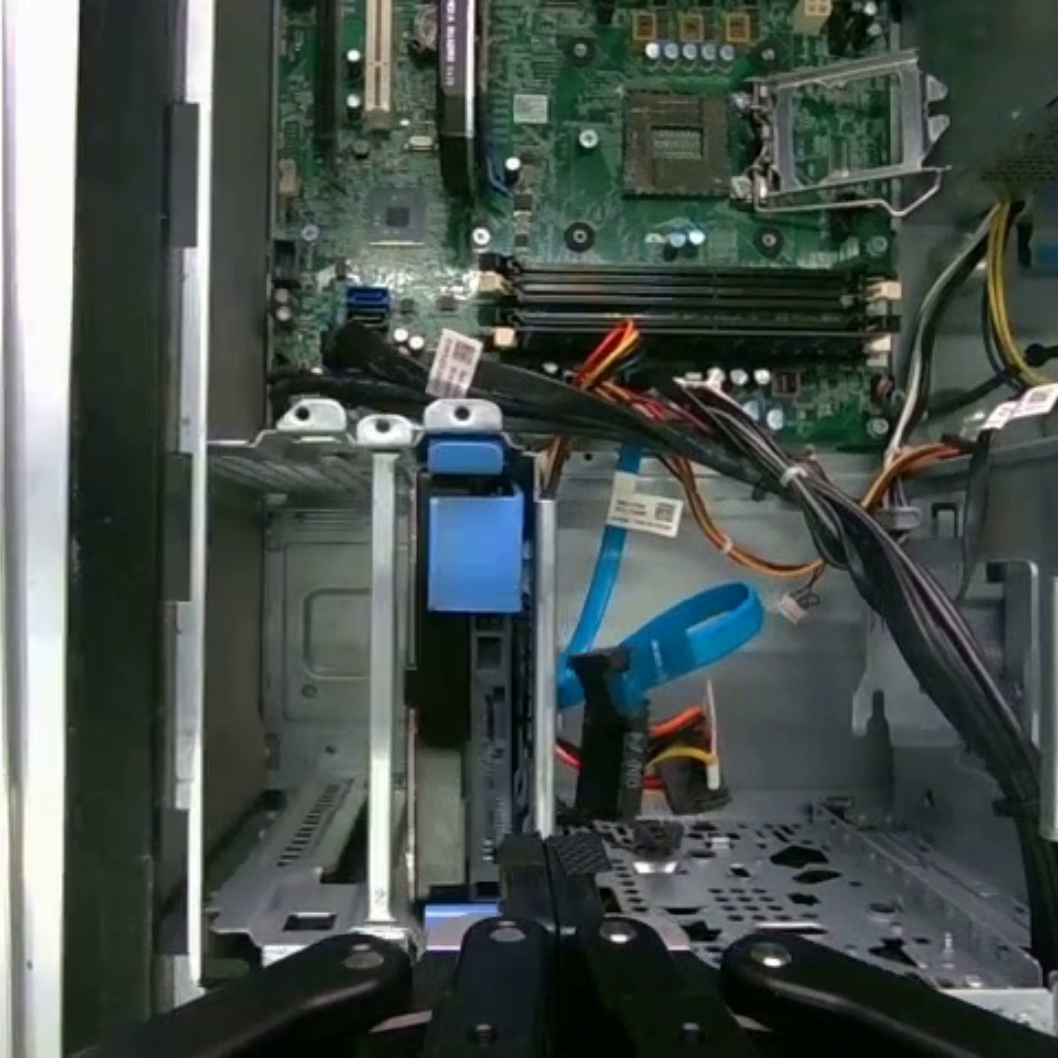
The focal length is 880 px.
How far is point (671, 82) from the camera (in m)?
0.345
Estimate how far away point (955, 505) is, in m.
0.295
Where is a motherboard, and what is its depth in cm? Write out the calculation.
Location: (519, 175)
Opposite edges: (276, 224), (893, 224)
Apparent span = 893 - 276 = 617 px
True span: about 24.3 cm
Depth = focal length * true span / apparent span = 880 * 24.3 / 617 = 34.7 cm
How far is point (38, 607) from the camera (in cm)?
35.5
